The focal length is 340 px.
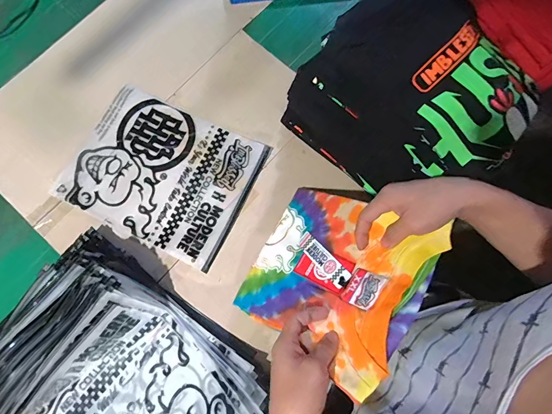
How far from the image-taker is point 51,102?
674 millimetres

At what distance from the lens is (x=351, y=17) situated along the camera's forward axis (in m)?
0.419

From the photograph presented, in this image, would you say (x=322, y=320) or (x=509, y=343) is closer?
(x=509, y=343)

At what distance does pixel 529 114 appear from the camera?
447mm

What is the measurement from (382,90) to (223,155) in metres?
0.309

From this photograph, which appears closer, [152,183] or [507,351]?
[507,351]

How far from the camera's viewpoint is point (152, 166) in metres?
0.616

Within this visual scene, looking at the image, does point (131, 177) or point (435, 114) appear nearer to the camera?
point (435, 114)

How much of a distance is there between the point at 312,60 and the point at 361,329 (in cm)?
34.3

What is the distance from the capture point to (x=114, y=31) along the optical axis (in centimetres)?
71.3

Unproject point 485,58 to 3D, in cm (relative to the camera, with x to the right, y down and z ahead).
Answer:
(26.5, -18.9, 42.4)

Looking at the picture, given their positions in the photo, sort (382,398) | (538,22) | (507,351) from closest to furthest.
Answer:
(507,351)
(382,398)
(538,22)

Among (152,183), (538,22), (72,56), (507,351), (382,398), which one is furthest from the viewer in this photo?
(72,56)

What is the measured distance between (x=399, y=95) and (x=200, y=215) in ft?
1.219

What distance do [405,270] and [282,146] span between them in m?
0.322

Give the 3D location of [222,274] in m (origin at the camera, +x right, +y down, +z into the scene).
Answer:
(-0.091, 0.114, 0.579)

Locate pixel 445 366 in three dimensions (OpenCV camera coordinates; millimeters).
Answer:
(181, 171, 364)

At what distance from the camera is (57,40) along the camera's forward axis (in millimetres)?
684

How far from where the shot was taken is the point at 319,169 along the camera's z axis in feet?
1.999

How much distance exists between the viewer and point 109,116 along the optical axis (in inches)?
25.02

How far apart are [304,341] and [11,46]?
31.45 inches

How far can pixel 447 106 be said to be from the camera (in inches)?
16.41

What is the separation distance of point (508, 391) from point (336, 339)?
17.3cm
